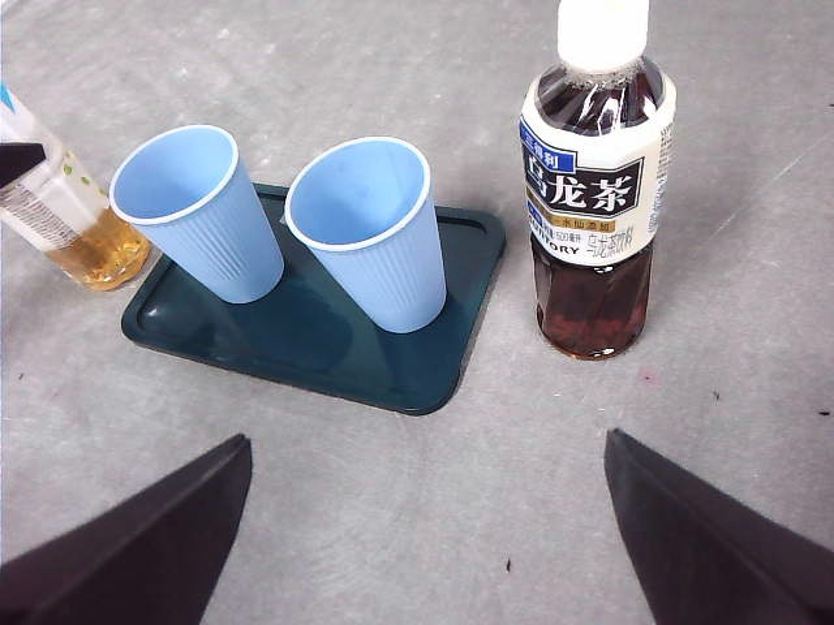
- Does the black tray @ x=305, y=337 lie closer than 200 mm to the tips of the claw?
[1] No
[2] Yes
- 1
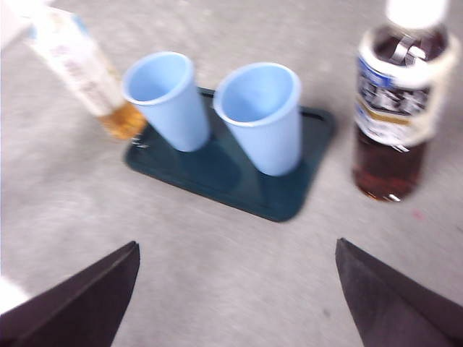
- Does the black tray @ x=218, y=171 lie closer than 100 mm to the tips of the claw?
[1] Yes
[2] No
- 2
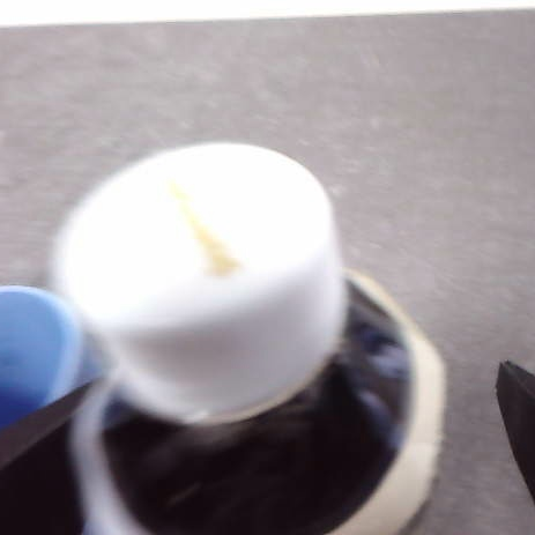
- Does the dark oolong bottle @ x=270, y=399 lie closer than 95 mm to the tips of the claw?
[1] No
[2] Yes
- 2
